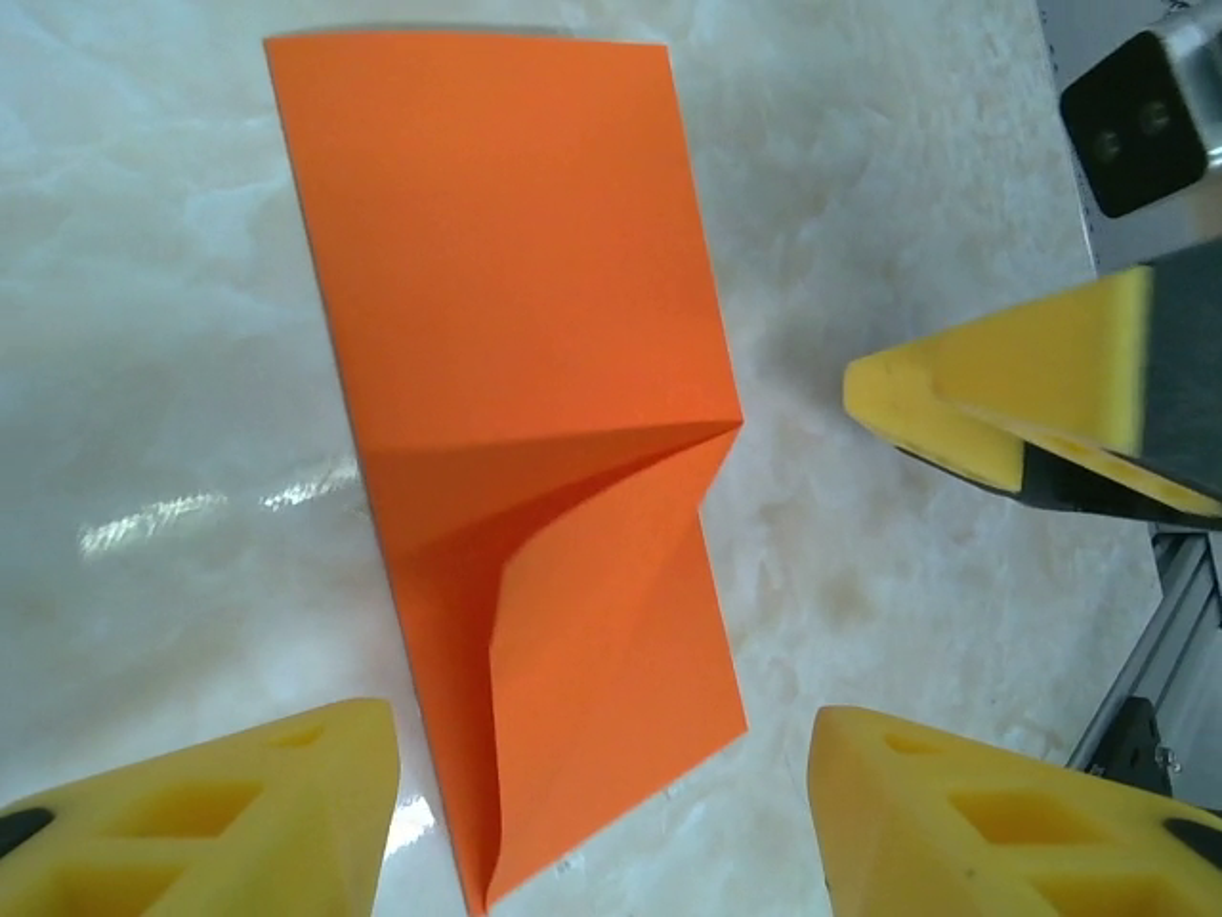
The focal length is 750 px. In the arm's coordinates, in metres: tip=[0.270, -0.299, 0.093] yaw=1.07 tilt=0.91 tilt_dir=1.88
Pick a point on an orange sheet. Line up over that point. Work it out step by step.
Orange sheet: pixel (499, 195)
Spot straight below the gripper: (347, 677)
Error right in the picture ~ 0.030 m
Error up in the picture ~ 0.113 m
Picture right, in the arm's axes = (cos(yaw), sin(yaw)) = (cos(1.07), sin(1.07)) = (0.480, 0.877)
Picture up, in the arm's axes = (-sin(yaw), cos(yaw)) = (-0.877, 0.480)
Move = error right * picture right + error up * picture up = 0.030 * (0.480, 0.877) + 0.113 * (-0.877, 0.480) = (-0.085, 0.081) m
Goal = tip + move = (0.270, -0.299) + (-0.085, 0.081) = (0.185, -0.218) m
Distance to move = sqrt((-0.085)**2 + 0.081**2) = 0.117 m
Lined up to begin with (within 0.02 m)? 0.117 >= 0.02, so no
